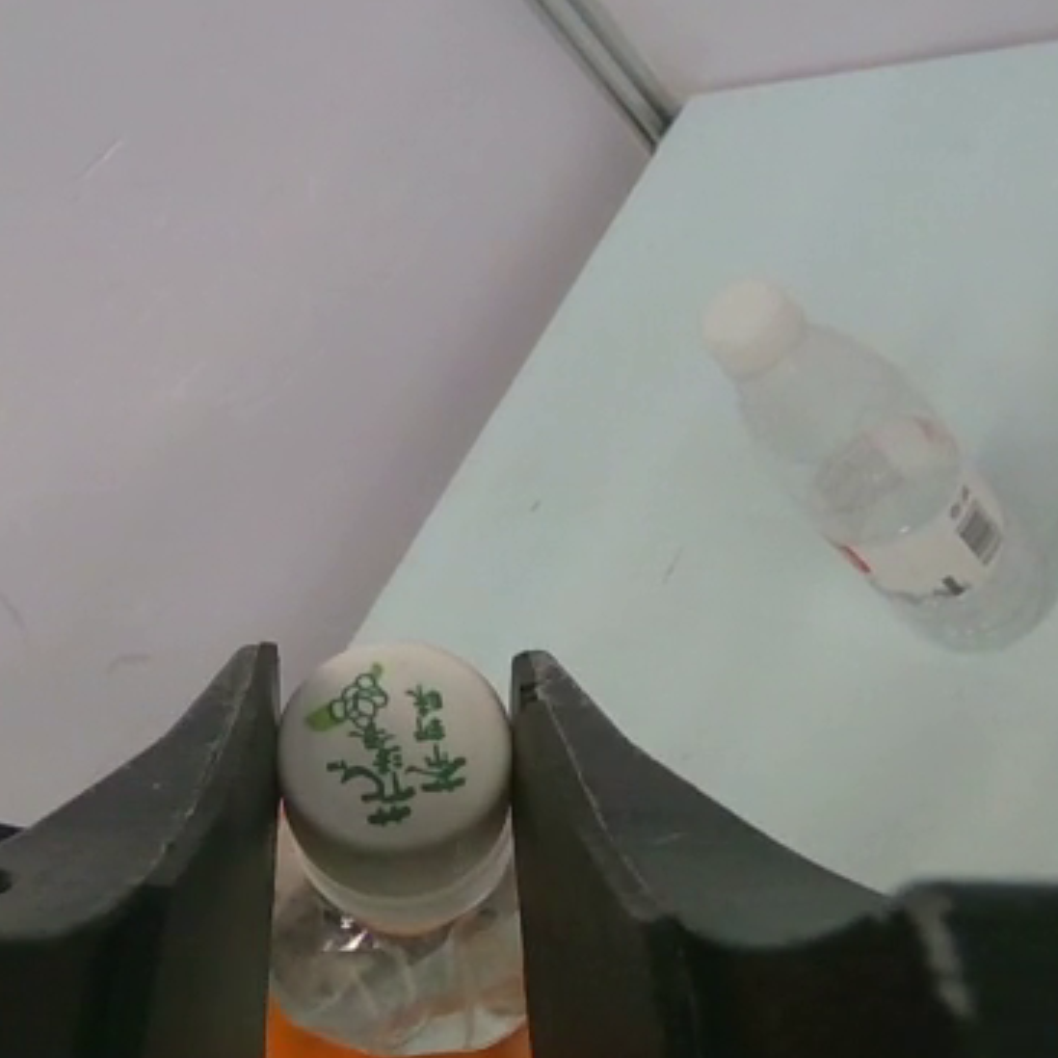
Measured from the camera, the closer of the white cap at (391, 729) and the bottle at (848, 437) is the white cap.
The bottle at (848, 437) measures 0.06 m across.
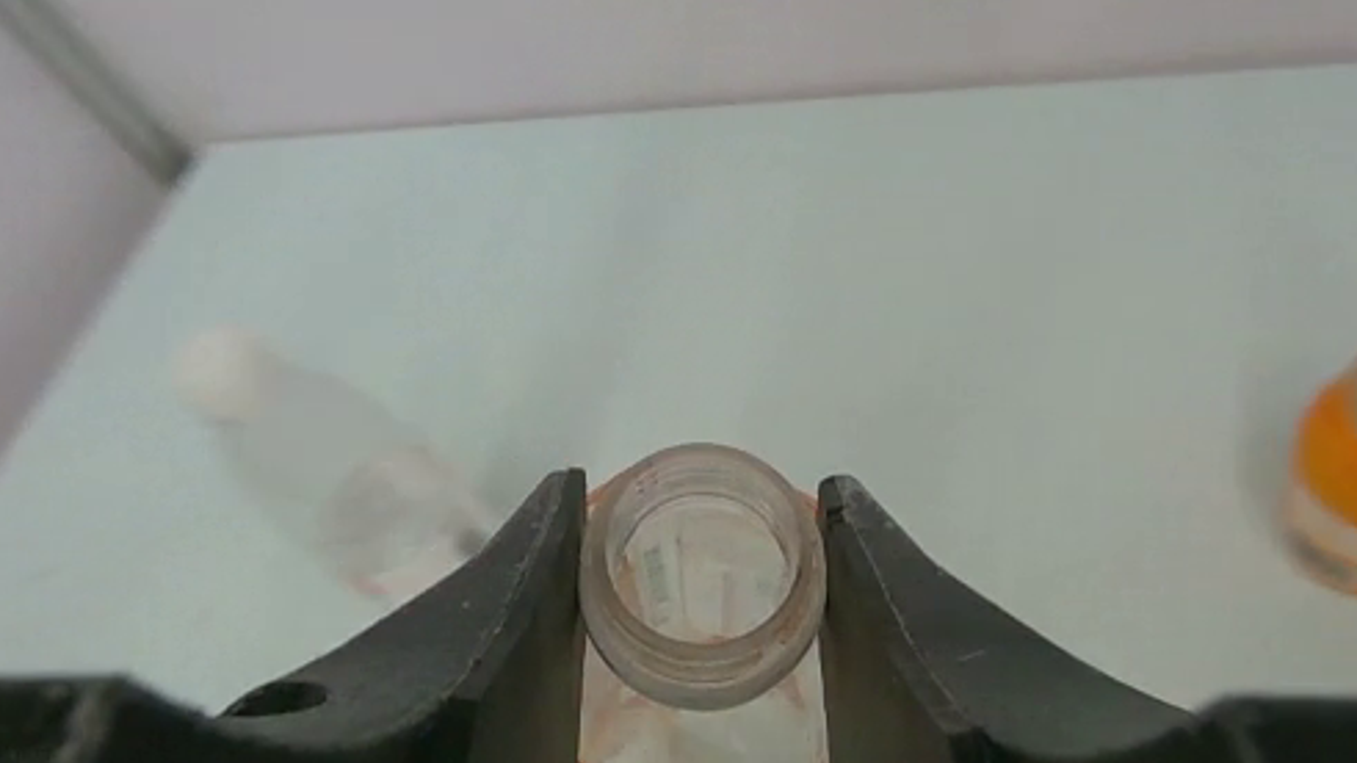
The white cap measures 0.03 m across.
